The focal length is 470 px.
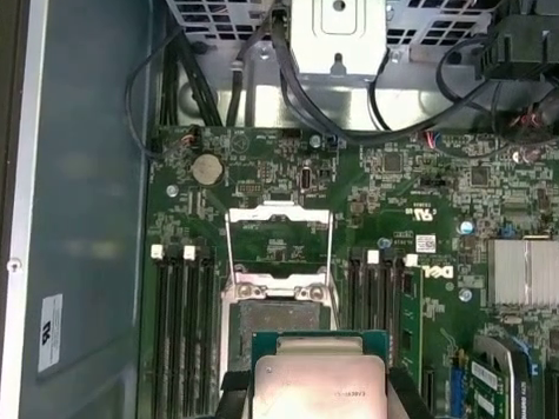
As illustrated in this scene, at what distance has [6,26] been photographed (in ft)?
0.54

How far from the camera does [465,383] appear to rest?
0.28m

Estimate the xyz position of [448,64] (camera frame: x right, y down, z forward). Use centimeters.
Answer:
(12.1, -10.4, 32.7)

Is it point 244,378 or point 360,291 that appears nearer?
point 244,378

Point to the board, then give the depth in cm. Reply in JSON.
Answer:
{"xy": [471, 208], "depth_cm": 30.5}

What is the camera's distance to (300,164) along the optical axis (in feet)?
1.02

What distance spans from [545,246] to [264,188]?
186mm

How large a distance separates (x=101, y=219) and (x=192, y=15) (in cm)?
13.8

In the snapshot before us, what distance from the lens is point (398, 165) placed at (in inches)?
12.15

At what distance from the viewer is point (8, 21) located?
0.17m

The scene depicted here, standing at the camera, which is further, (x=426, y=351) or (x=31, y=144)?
(x=426, y=351)

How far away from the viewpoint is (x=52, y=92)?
0.581 feet

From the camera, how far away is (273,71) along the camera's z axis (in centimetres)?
33.1

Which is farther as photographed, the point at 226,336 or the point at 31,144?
the point at 226,336

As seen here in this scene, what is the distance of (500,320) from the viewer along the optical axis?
30.0 cm

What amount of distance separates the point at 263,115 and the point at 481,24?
0.15 meters

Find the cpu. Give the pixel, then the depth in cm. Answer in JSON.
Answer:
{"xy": [318, 413], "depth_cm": 14.7}

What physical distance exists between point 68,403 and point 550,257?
11.28 inches

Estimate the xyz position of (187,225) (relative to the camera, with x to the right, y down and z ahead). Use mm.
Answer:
(-60, 10, 311)
